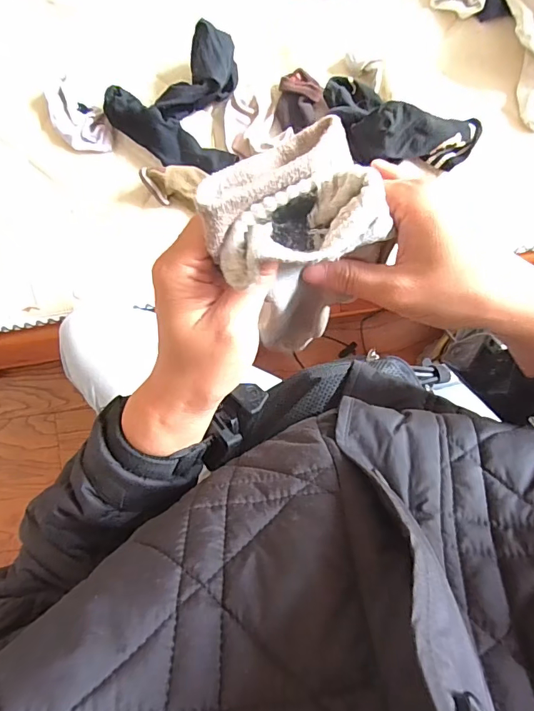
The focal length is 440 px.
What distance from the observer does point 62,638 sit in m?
0.156

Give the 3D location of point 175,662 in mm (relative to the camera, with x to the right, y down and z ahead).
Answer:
(-31, 106, 152)

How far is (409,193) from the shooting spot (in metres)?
0.226

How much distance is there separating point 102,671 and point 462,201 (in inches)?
24.42

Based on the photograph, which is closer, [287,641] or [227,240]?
[287,641]

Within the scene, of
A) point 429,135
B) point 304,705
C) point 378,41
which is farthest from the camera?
point 378,41

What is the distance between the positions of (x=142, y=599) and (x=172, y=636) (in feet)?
0.058

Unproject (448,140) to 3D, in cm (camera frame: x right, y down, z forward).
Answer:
(21.9, -26.0, 53.5)

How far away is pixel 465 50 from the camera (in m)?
0.564

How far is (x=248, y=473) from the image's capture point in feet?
0.759

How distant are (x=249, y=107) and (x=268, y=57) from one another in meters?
0.075

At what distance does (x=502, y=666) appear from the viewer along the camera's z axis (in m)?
0.163

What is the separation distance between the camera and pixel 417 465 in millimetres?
238

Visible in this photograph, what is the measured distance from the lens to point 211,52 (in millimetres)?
561

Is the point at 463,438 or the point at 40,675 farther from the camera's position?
the point at 463,438

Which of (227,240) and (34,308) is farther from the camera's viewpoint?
(34,308)

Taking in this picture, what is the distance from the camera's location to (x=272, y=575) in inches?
6.69

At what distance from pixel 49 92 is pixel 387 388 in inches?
25.10

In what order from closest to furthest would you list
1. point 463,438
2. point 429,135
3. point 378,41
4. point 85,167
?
point 463,438 < point 429,135 < point 378,41 < point 85,167

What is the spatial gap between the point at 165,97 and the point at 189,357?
0.525m

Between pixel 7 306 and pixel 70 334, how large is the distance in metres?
0.159

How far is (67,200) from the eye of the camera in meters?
0.659

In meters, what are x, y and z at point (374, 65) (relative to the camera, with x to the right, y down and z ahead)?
(0.136, -0.368, 0.560)
